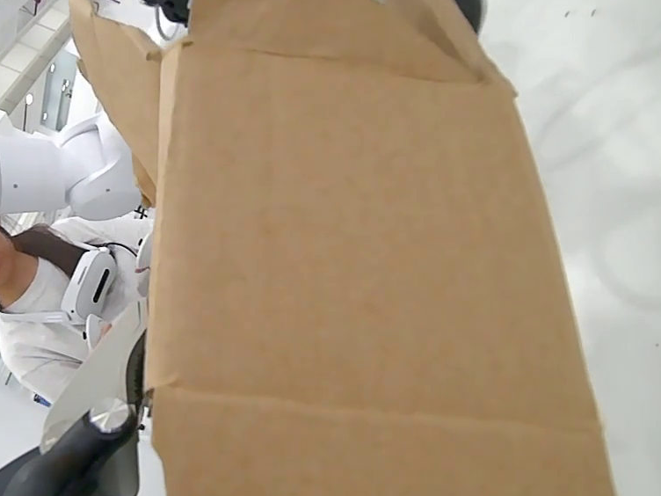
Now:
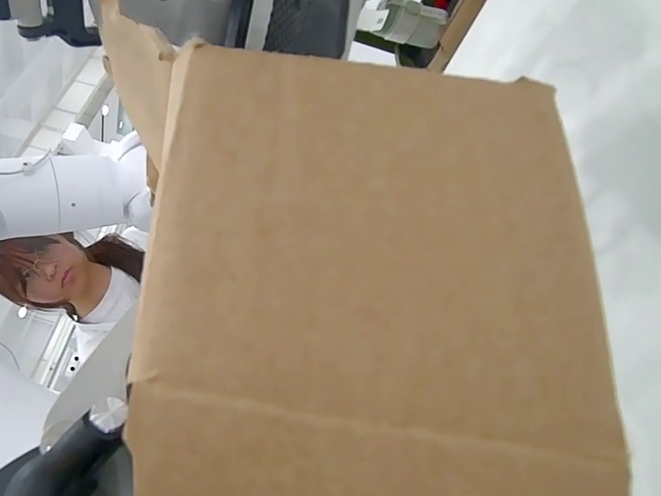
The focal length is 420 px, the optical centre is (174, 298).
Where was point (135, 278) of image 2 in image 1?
[64, 270]
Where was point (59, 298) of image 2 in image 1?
out of view
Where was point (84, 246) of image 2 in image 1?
[11, 234]
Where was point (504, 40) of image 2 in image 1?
hidden
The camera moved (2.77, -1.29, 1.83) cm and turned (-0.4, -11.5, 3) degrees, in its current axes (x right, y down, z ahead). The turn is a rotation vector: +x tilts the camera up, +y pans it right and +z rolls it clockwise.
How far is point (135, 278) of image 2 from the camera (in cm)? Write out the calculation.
Same point in image 1: (64, 270)
Lens distortion: small
Corrected for the turn = (64, 270) rotated by (0.4, 11.5, -3) degrees = (149, 271)
Shift in x = 149 − 135 = 14 px
Pixels from centre = 149 − 174 = -25 px
Depth = (focal length × move right − pixels from centre × move ahead) / shift = (420 × 2.77 − (-25) × 1.83) / 14 = (1163.4 − (-45.75)) / 14 = 1209.15 / 14 = 86.4 cm
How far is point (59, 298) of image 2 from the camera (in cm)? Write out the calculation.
Same point in image 1: out of view, so can't triangulate
Depth ≈ 82.4 cm
